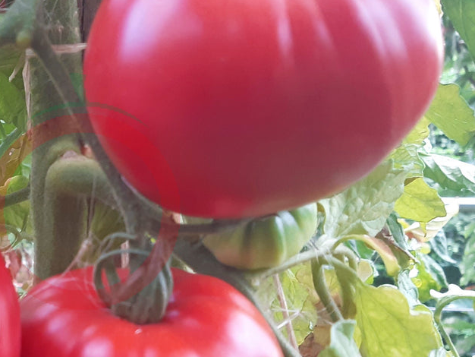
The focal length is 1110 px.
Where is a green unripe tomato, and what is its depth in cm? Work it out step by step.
Position in the image: (265, 238)
Endpoints: (214, 255), (316, 222)
Apparent size = √((316 - 214)² + (255 - 222)²) = 107 px
Actual size ≈ 3.5 cm
Depth = focal length × actual size / apparent size = 1110 × 3.5 / 107 = 36.3 cm
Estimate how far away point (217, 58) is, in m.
0.263
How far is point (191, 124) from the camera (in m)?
0.266
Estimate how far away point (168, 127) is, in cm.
26.9
